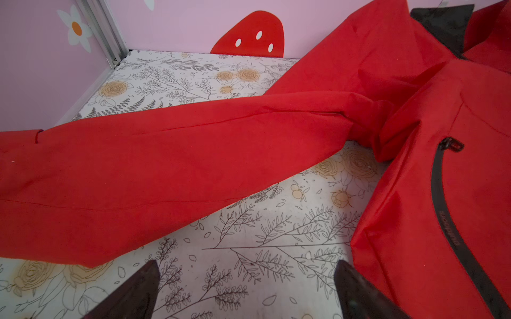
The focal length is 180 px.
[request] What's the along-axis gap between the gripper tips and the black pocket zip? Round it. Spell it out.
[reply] six centimetres
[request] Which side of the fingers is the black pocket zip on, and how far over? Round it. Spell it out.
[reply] seventeen centimetres to the right
